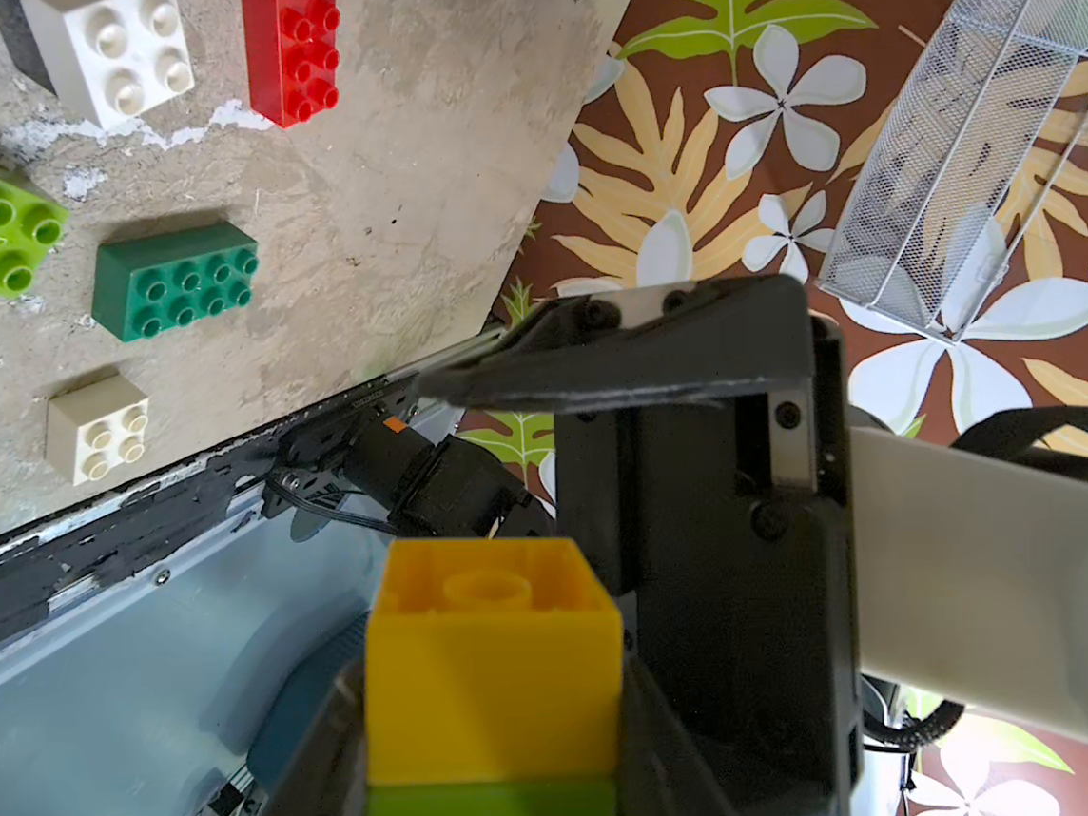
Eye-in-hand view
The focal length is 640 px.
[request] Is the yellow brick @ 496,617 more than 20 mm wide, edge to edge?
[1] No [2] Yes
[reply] [2] Yes
